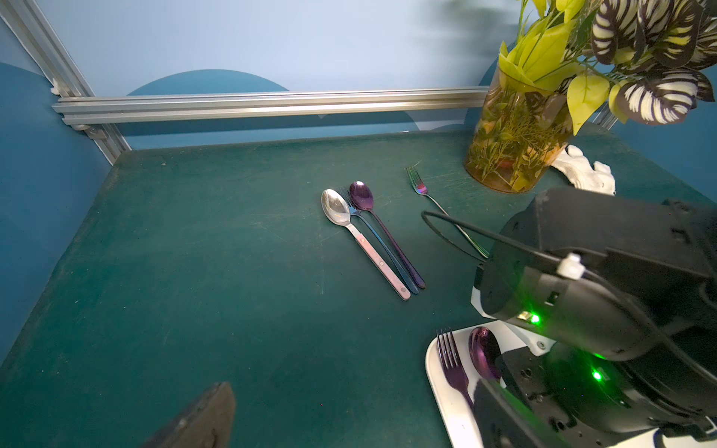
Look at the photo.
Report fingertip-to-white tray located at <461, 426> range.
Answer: 22 centimetres
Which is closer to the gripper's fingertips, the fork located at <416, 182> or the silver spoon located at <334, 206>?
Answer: the silver spoon
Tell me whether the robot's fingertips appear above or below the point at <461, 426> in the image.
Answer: above
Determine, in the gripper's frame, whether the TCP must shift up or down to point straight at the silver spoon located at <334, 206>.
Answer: down
